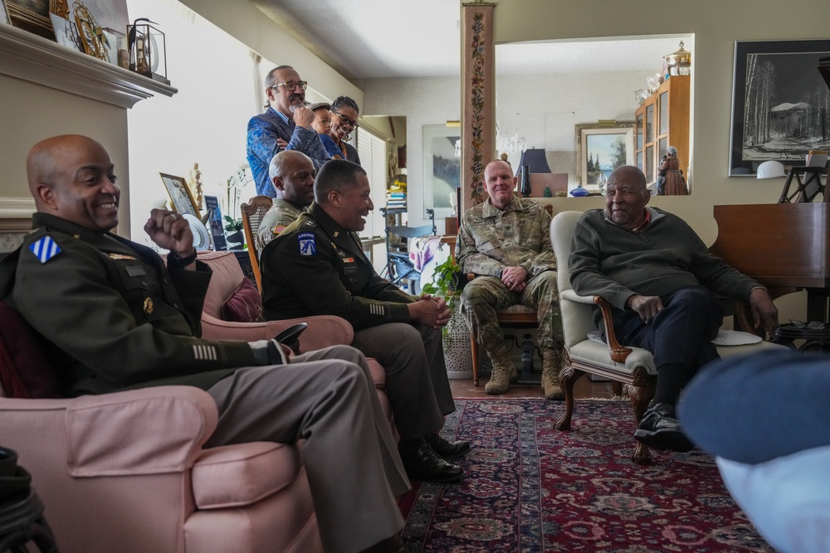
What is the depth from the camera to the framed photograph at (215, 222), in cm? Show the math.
Edge pixels: (208, 195), (221, 250)
Actual size parallel to the image plane ≈ 38.1 cm
Size in pixels = √((221 - 208)² + (250 - 195)²) = 57 px
Focal length ≈ 740 px
Depth = focal length × actual size / size in pixels = 740 × 38.1 / 57 = 494.6 cm
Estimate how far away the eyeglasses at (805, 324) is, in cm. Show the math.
Edge pixels: (789, 324), (825, 326)
Actual size parallel to the image plane ≈ 15.0 cm
Size in pixels = √((825 - 789)² + (326 - 324)²) = 36 px
Depth = focal length × actual size / size in pixels = 740 × 15.0 / 36 = 308.3 cm
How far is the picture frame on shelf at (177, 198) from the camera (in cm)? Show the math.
Edge pixels: (160, 172), (199, 218)
Actual size parallel to the image plane ≈ 36.0 cm
Size in pixels = √((199 - 160)² + (218 - 172)²) = 60 px
Depth = focal length × actual size / size in pixels = 740 × 36.0 / 60 = 444.0 cm
